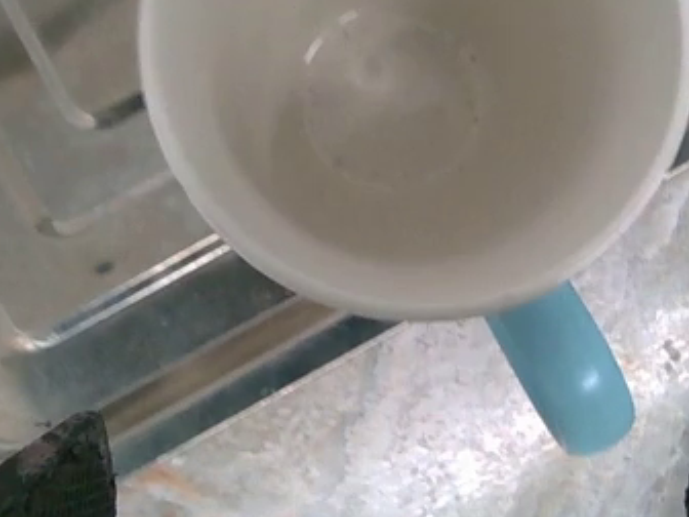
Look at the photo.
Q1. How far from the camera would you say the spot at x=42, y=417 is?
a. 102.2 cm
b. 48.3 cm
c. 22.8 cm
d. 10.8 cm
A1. c.

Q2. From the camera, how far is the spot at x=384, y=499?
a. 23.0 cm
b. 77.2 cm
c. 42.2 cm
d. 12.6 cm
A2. a.

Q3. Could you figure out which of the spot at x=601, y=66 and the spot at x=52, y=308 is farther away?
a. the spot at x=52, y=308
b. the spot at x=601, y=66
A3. a.

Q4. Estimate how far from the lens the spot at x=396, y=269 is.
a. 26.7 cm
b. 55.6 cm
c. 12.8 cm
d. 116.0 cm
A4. c.

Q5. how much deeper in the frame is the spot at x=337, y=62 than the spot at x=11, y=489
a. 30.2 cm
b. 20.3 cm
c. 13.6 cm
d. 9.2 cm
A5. c.

